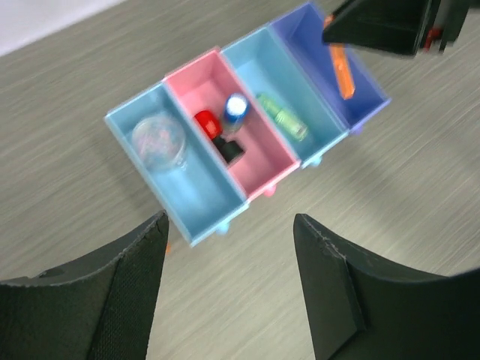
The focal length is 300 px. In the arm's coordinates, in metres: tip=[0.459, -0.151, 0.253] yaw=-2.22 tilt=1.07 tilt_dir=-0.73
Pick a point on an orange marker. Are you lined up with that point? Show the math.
Orange marker: pixel (339, 58)
Spot straight below the gripper: (212, 228)
Error right in the image ≈ 0.112 m
Error up in the image ≈ 0.155 m
Image right, in the arm's axes = (cos(yaw), sin(yaw)) = (cos(-2.22), sin(-2.22)) = (-0.605, -0.797)
Image up, in the arm's axes = (-sin(yaw), cos(yaw)) = (0.797, -0.605)
Move = error right × image right + error up × image up = 0.112 × (-0.605, -0.797) + 0.155 × (0.797, -0.605) = (0.056, -0.183) m
Target = tip + move = (0.459, -0.151) + (0.056, -0.183) = (0.515, -0.334) m
Distance to move = √(0.056² + (-0.183)²) = 0.191 m
Lined up (within 0.02 m)? 0.191 ≥ 0.02, so no
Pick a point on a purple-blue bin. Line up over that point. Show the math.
Purple-blue bin: pixel (298, 28)
Spot straight below the gripper: (212, 228)
Error right in the image ≈ 0.120 m
Error up in the image ≈ 0.280 m
Image right, in the arm's axes = (cos(yaw), sin(yaw)) = (cos(-2.22), sin(-2.22)) = (-0.605, -0.797)
Image up, in the arm's axes = (-sin(yaw), cos(yaw)) = (0.797, -0.605)
Move = error right × image right + error up × image up = 0.120 × (-0.605, -0.797) + 0.280 × (0.797, -0.605) = (0.151, -0.265) m
Target = tip + move = (0.459, -0.151) + (0.151, -0.265) = (0.610, -0.416) m
Distance to move = √(0.151² + (-0.265)²) = 0.305 m
Lined up already (within 0.02 m)? 0.305 ≥ 0.02, so no
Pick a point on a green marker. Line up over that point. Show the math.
Green marker: pixel (282, 116)
Spot straight below the gripper: (212, 228)
Error right in the image ≈ 0.098 m
Error up in the image ≈ 0.154 m
Image right, in the arm's axes = (cos(yaw), sin(yaw)) = (cos(-2.22), sin(-2.22)) = (-0.605, -0.797)
Image up, in the arm's axes = (-sin(yaw), cos(yaw)) = (0.797, -0.605)
Move = error right × image right + error up × image up = 0.098 × (-0.605, -0.797) + 0.154 × (0.797, -0.605) = (0.063, -0.171) m
Target = tip + move = (0.459, -0.151) + (0.063, -0.171) = (0.522, -0.322) m
Distance to move = √(0.063² + (-0.171)²) = 0.182 m
Lined up already (within 0.02 m)? 0.182 ≥ 0.02, so no
